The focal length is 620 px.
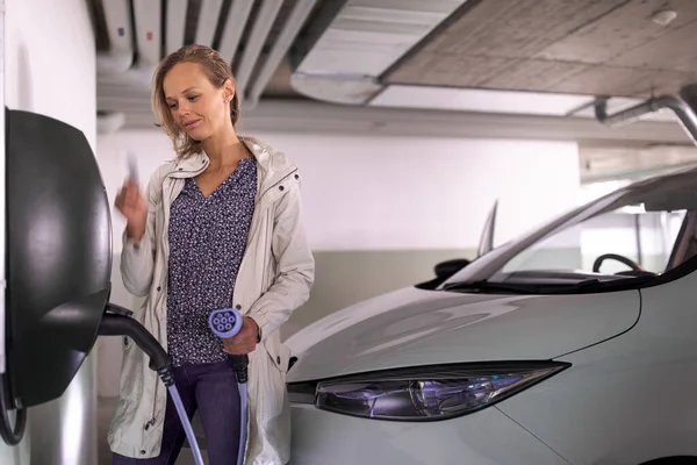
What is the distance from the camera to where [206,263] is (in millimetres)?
1263

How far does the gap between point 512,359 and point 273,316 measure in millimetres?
575

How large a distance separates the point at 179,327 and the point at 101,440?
1562 millimetres

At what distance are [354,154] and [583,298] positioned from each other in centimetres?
412

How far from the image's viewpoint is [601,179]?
6.95 metres

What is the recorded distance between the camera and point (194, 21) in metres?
3.74

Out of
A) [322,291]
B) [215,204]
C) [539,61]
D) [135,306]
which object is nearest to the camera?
[215,204]

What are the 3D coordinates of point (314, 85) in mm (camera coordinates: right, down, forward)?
(-240, -1029, 4332)

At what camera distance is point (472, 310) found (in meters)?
1.67

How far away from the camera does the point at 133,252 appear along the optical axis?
4.16 feet

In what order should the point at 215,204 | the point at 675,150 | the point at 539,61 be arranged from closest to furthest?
1. the point at 215,204
2. the point at 539,61
3. the point at 675,150

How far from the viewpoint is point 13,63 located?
110 cm

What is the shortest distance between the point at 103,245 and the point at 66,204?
0.10 metres

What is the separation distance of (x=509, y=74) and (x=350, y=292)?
2256 millimetres

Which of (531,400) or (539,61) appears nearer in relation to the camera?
(531,400)

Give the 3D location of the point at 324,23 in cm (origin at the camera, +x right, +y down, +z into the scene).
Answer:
(-13, -116, 344)

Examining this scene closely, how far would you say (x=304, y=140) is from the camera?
17.7 feet

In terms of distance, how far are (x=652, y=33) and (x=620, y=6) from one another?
567 millimetres

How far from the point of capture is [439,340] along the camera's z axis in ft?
4.96

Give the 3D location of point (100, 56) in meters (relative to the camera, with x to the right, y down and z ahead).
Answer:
(-1.39, -0.99, 3.47)

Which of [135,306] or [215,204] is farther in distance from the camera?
[135,306]

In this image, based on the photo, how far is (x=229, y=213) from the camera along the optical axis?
1.27 m
